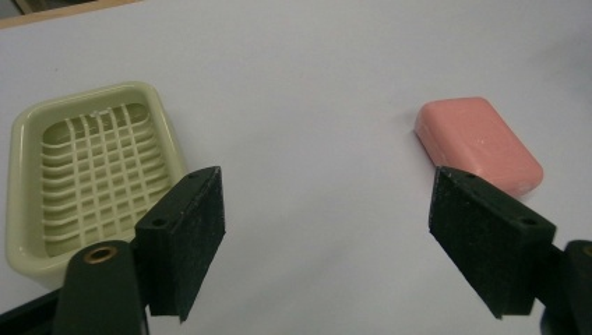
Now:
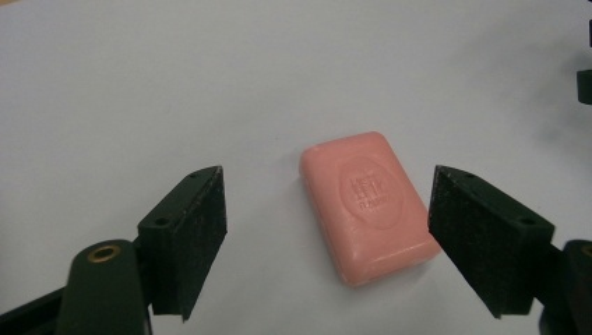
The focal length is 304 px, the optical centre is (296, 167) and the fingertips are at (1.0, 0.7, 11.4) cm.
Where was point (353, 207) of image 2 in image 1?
[471, 142]
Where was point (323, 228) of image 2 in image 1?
[443, 158]
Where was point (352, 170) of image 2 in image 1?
[466, 119]
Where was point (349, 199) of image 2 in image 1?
[467, 137]
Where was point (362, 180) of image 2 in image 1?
[474, 126]
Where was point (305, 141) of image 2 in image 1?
[420, 100]
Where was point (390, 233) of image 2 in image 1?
[502, 161]
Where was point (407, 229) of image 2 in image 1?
[514, 160]
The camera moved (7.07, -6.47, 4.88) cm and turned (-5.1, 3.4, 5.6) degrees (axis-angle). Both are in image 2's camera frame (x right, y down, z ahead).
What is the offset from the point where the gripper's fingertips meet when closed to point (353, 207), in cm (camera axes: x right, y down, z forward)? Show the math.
In image 1: (471, 142)
Lens distortion: small
Without the rotation = (471, 142) rotated by (5.1, -3.4, -5.6) degrees = (445, 100)
Parallax in y = 100 - 207 = -107 px
Pixels from centre = 100 - 167 = -67 px
Depth = (focal length * move down - pixels from centre * move ahead) / parallax = (304 * (-6.47) - (-67) * 4.88) / (-107) = (-1966.88 - (-326.96)) / (-107) = -1639.92 / (-107) = 15.3 cm
Right of the camera = (x - centre x) * depth / focal length = (353 - 296) * 15.3 / 304 = 2.9 cm
Down from the camera = (y - centre y) * depth / focal length = (207 - 167) * 15.3 / 304 = 2.0 cm
Offset = (right, down, depth) - fingertips = (2.9, 2.0, 15.3) - (1.0, 0.7, 11.4) = (1.9, 1.3, 3.9) cm
Between the fingers? no
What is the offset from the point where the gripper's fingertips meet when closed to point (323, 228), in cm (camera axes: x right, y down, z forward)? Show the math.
In image 1: (443, 158)
Lens distortion: small
Without the rotation = (443, 158) rotated by (5.1, -3.4, -5.6) degrees = (420, 118)
Parallax in y = 118 - 228 = -110 px
Pixels from centre = 118 - 167 = -49 px
Depth = (focal length * move down - pixels from centre * move ahead) / parallax = (304 * (-6.47) - (-49) * 4.88) / (-110) = (-1966.88 - (-239.12)) / (-110) = -1727.76 / (-110) = 15.7 cm
Right of the camera = (x - centre x) * depth / focal length = (323 - 296) * 15.7 / 304 = 1.4 cm
Down from the camera = (y - centre y) * depth / focal length = (228 - 167) * 15.7 / 304 = 3.2 cm
Offset = (right, down, depth) - fingertips = (1.4, 3.2, 15.7) - (1.0, 0.7, 11.4) = (0.4, 2.5, 4.3) cm
Between the fingers? no
